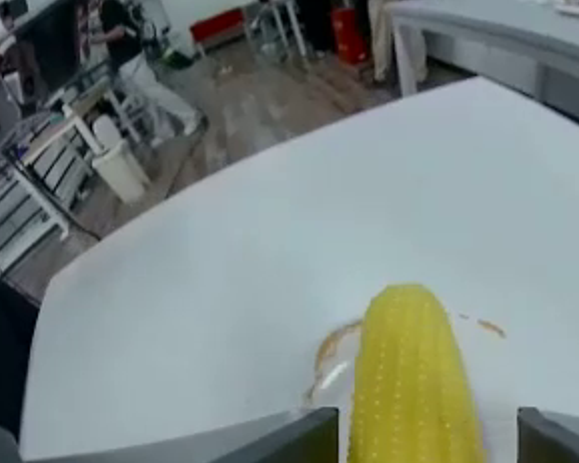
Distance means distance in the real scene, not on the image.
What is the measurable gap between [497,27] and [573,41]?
22.1 cm

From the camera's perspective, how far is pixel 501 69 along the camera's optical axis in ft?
5.21

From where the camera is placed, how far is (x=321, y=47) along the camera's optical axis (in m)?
3.54

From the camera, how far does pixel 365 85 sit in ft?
8.21

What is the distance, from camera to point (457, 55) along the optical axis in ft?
6.39

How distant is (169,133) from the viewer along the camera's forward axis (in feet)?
10.91

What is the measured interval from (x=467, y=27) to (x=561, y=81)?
3.841ft

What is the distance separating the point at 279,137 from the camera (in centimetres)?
234.2

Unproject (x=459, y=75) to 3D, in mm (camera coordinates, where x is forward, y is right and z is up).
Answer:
(2045, 1249, 1315)

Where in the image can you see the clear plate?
(317,351)

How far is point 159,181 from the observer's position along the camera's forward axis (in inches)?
107.03

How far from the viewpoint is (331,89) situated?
266.7cm

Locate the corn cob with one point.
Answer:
[409,371]

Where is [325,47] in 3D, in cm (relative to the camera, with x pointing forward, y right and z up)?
(351.3, 29.3, 224.0)
